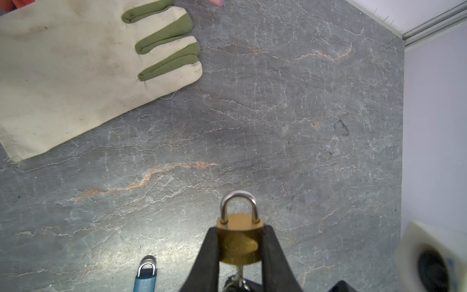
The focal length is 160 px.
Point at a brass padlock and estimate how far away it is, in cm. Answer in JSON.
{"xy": [240, 228], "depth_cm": 8.4}
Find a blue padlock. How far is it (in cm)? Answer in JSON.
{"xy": [145, 281], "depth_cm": 21.0}
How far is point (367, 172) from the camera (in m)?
0.386
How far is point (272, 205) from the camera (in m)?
0.291
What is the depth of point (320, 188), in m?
0.332
